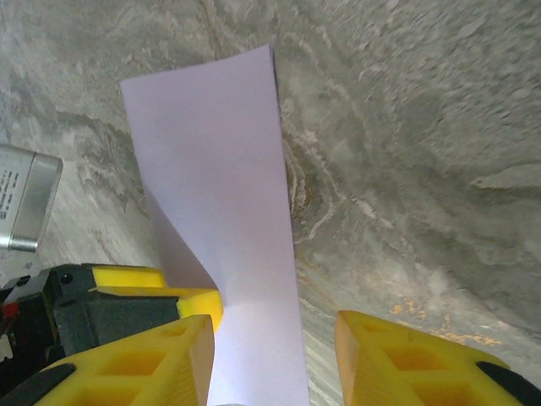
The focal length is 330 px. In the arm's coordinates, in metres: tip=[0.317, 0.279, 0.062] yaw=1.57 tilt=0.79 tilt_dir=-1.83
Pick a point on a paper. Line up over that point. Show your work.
Paper: at (228, 169)
Spot straight below the gripper: (356, 274)
Error right in the picture ≈ -0.070 m
Error up in the picture ≈ 0.034 m
Picture right, in the arm's axes = (cos(yaw), sin(yaw)) = (cos(1.57), sin(1.57)) = (0.001, 1.000)
Picture up, in the arm's axes = (-sin(yaw), cos(yaw)) = (-1.000, 0.001)
Move = error right · picture right + error up · picture up = -0.070 · (0.001, 1.000) + 0.034 · (-1.000, 0.001) = (-0.034, -0.070) m
Goal = tip + move = (0.317, 0.279) + (-0.034, -0.070) = (0.283, 0.209) m
Distance to move = √((-0.034)² + (-0.070)²) = 0.078 m
Already lined up (within 0.02 m)? 0.078 ≥ 0.02, so no
